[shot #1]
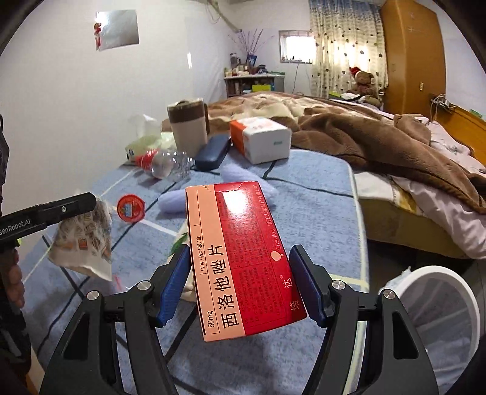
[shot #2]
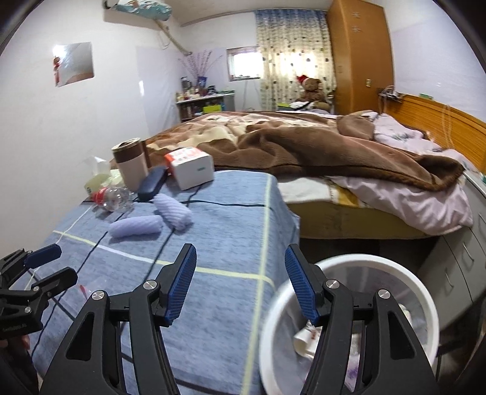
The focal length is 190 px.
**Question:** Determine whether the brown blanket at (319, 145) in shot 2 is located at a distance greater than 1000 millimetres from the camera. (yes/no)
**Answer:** no

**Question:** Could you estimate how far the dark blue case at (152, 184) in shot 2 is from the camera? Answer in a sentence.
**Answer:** The camera is 434 millimetres from the dark blue case at (152, 184) in shot 2.

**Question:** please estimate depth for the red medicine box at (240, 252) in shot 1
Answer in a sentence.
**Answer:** That's 108 millimetres.

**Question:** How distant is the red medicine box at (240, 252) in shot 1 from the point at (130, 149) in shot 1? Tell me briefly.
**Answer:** About 470 millimetres apart.

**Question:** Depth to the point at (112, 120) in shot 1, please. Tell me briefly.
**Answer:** Estimated at 1050 millimetres.

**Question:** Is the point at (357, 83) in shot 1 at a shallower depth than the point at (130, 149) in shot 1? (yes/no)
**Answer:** no

